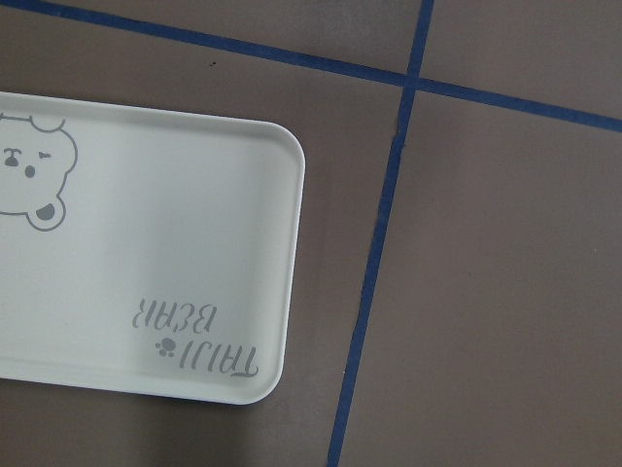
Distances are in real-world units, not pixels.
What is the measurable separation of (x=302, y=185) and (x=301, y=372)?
0.499 feet

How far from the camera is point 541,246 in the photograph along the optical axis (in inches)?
14.54

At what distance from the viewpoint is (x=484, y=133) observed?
366 mm

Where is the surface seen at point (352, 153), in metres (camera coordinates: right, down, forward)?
(0.032, -0.064, 0.364)

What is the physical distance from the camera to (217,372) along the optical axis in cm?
36.5

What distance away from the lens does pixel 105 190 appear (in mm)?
361

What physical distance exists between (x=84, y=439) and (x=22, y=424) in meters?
0.051

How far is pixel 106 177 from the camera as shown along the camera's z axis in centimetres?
36.1

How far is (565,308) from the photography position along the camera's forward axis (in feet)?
1.218

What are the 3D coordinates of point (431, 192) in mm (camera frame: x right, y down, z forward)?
(98, -32, 366)

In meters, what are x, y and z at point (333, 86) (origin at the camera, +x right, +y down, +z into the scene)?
(0.017, -0.118, 0.363)

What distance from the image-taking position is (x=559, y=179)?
368mm

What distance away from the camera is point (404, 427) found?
1.216ft

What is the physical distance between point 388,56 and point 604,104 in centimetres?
18.3

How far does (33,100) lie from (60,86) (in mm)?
24

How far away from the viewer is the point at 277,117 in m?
0.363

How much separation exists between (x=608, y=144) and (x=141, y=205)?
0.385 m

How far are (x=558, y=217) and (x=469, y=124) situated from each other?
10.6 centimetres
